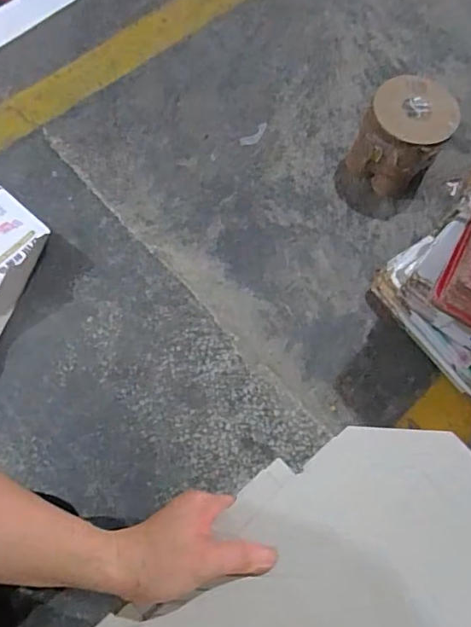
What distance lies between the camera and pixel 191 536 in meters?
0.358

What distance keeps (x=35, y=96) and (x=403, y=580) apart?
1.663 m

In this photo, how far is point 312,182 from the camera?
1.485 meters

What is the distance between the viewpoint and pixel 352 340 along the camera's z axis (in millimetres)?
1310

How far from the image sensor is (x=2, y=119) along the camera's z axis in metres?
1.547

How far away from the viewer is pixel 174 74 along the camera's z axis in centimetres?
165.6

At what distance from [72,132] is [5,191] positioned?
0.274 m

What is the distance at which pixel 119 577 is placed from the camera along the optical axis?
349 millimetres

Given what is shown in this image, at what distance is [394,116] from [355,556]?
1.214 meters

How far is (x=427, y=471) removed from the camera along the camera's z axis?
0.397 metres

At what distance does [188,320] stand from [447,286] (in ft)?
2.091

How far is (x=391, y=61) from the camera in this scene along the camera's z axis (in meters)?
1.664

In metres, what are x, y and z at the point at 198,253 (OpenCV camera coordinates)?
(-0.103, -0.165, 1.394)

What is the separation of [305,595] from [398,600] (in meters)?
0.067

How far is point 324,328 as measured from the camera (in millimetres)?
1331

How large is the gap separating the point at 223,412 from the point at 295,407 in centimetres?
18.0

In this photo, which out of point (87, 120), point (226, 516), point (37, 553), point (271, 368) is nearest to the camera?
point (37, 553)

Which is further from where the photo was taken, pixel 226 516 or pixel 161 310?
pixel 161 310

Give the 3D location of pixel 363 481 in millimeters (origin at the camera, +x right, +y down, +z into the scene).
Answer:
(101, 133, 398)

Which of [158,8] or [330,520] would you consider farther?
[158,8]

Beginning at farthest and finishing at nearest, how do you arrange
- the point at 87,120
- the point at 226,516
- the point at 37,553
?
the point at 87,120, the point at 226,516, the point at 37,553

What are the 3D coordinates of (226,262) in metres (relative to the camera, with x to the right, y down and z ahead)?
(-0.025, -0.141, 1.386)

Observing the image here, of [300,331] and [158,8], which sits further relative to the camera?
[158,8]
